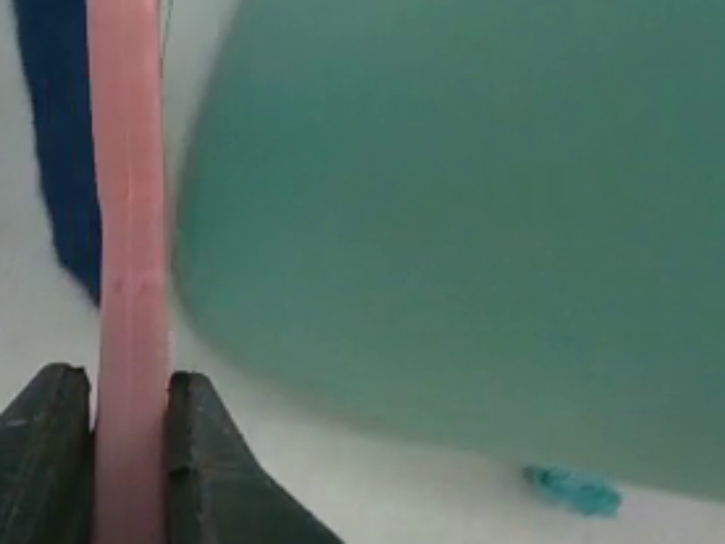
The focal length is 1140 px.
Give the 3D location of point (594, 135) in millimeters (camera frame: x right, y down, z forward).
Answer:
(41, -25, 218)

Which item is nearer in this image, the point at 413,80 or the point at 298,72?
the point at 413,80

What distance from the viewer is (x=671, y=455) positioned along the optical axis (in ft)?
0.81

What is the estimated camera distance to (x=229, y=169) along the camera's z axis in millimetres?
365

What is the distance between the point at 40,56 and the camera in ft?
1.24

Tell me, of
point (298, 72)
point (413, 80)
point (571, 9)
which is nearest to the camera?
point (571, 9)

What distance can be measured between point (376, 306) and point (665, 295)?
0.10 metres

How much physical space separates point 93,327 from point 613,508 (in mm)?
238

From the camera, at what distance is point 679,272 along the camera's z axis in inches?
8.04

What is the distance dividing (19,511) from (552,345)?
166 millimetres

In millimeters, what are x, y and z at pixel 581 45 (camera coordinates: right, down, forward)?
(40, -42, 222)

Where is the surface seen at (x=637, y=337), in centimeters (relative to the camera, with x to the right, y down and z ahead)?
(4.9, 1.2, 22.1)

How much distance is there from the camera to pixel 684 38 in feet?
0.66

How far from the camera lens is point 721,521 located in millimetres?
558

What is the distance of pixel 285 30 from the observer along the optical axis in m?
0.36

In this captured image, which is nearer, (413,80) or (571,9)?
(571,9)

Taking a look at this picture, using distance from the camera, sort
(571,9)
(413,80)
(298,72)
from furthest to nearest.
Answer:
(298,72) > (413,80) > (571,9)

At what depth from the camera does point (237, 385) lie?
0.42 m

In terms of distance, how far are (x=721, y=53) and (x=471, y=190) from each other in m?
0.07

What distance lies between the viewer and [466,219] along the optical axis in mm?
255

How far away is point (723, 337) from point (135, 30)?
4.47 inches

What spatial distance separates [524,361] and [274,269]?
105 millimetres
